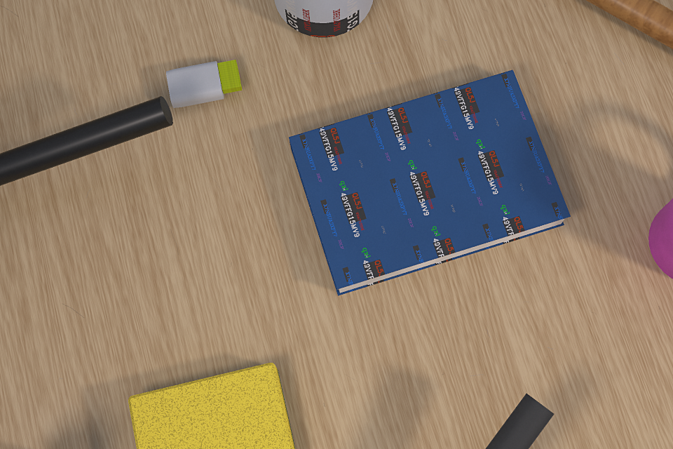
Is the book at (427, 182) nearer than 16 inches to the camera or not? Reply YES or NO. NO
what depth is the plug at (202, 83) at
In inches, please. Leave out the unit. 30.0
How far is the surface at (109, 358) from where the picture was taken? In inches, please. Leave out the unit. 28.5
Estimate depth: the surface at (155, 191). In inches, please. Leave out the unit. 29.8
